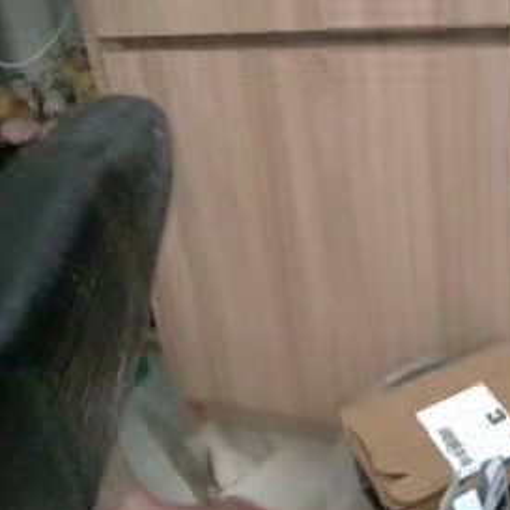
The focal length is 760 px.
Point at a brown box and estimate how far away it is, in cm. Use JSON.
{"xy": [398, 458], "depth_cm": 84.0}
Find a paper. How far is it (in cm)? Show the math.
Position in the image: (469, 425)
Edge pixels: (451, 397), (492, 457)
Size in pixels = √((492 - 451)² + (457 - 397)²) = 73 px
True size ≈ 8.2 cm
Distance from the camera = focal length × true size / size in pixels = 760 × 8.2 / 73 = 85.4 cm
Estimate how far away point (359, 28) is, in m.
0.86
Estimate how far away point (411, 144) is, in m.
0.90
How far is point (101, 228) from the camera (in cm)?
7.2
